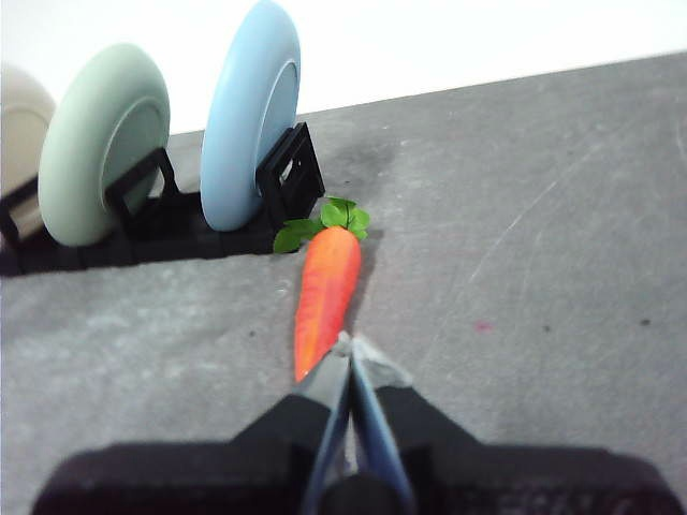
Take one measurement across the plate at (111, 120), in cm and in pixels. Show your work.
Real size ≈ 16.7 cm
Edges: (46, 226), (151, 63)
Apparent size = √((151 − 46)² + (226 − 63)²) = 194 px
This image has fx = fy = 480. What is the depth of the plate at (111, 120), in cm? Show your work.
Depth = focal length × real size / apparent size = 480 × 16.7 / 194 = 41.3 cm
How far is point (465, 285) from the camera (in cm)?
33.9
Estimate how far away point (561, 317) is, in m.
0.295
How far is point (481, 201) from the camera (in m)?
0.430
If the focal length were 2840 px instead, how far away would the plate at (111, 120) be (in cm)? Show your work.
Depth = focal length × real size / apparent size = 2840 × 16.7 / 194 = 244.5 cm
